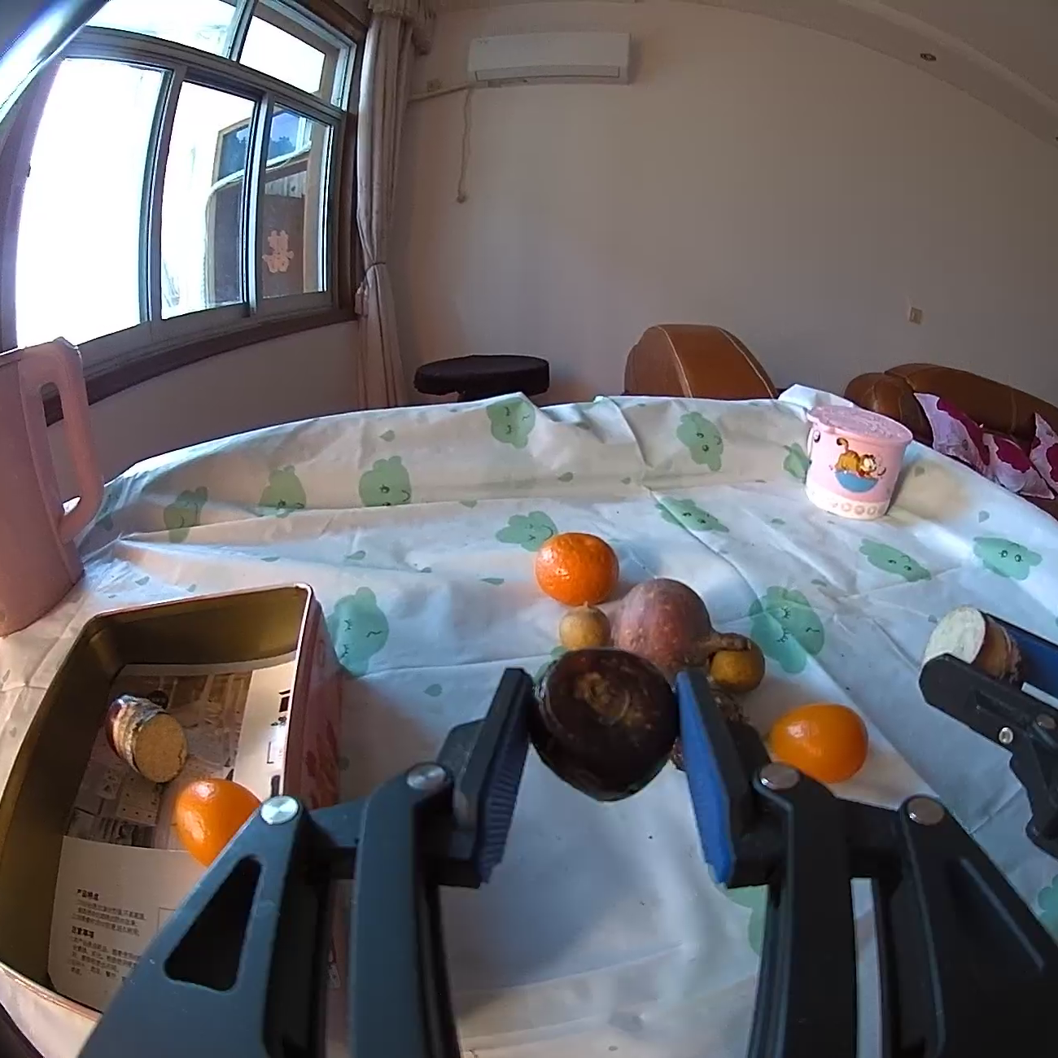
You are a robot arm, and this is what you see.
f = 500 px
If a hook dragged the pink cartoon cup horizontally until it reached the nearer side edge of the picture, would it move left or right?
right

Consider two claims. First: the dark brown round fruit located at (x=605, y=721) is farther from the lens than the large brown fruit located at (x=659, y=622). Second: the large brown fruit located at (x=659, y=622) is farther from the lens than the dark brown round fruit located at (x=605, y=721). Which one is wrong, the first claim or the second claim?
the first claim

If the arms must not cross, with one working from the image's left and the other from its right, which object goes to the left arm, the large brown fruit located at (x=659, y=622) or the pink cartoon cup?
the large brown fruit

In a camera frame with z pointing forward, is the z-offset from the large brown fruit located at (x=659, y=622) to the dark brown round fruit located at (x=605, y=721) negative or positive?
negative

If this photo were turned upside down, which would then appear higher in it: the pink cartoon cup or the dark brown round fruit located at (x=605, y=721)?
the dark brown round fruit

